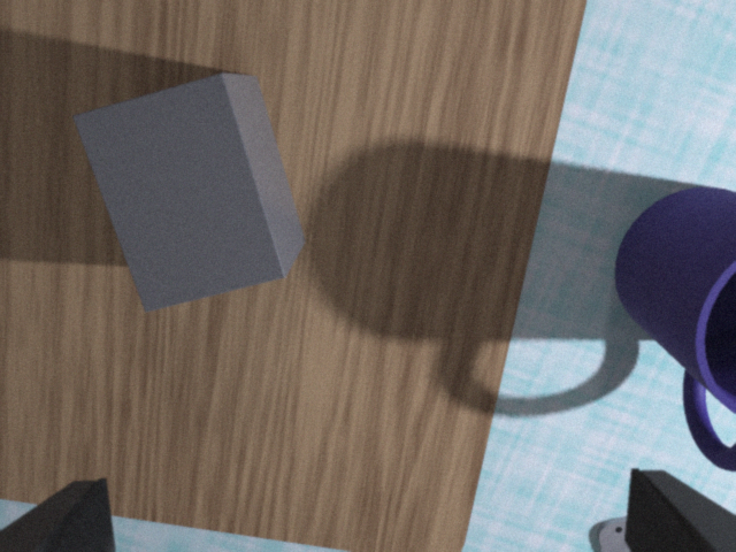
Distance, the surface at [684, 300] to the block at pixel [194, 189], in cm? Roughly is fine. Leave out the unit. Answer: 19
Which of the two, the surface at [319, 70] or the surface at [684, 300], is further from the camera? Answer: surface at [319, 70]
Work out how far the block at pixel [194, 189] is from the camera's viewpoint. I need it in cm. Roughly is fine. Leave out the unit. Answer: 25
Work out how far the surface at [434, 39] is from the camera's viewpoint. I need it in cm. Roughly is fine. Leave out the unit. Answer: 29
How far away does the surface at [359, 375] sit from the point where this was shot, in cm? Roughly is fine. Leave out the unit. Answer: 34
Next: depth of the surface at [28, 224] minus depth of the surface at [713, 240]. I need it in cm. Roughly is fine. Leave out the unit. Answer: 7
